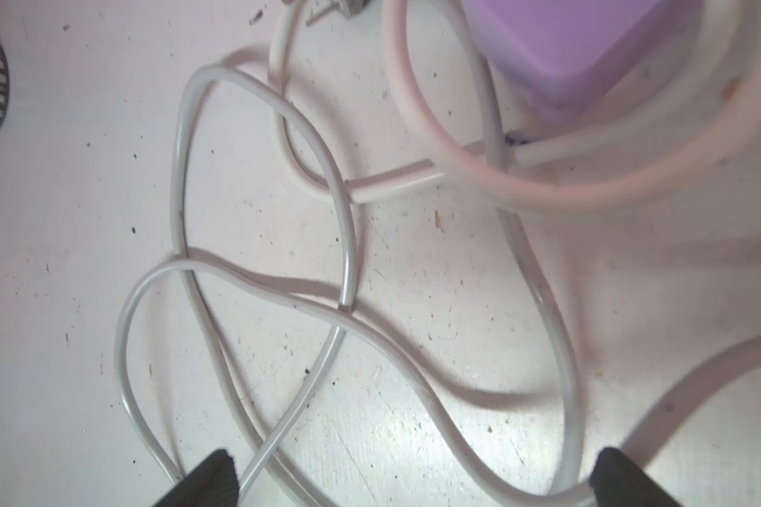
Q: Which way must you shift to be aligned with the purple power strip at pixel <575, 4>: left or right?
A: Right
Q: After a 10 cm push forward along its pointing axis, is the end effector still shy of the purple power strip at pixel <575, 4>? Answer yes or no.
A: No
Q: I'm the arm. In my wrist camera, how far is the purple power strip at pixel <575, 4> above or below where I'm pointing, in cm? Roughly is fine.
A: Up 10 cm
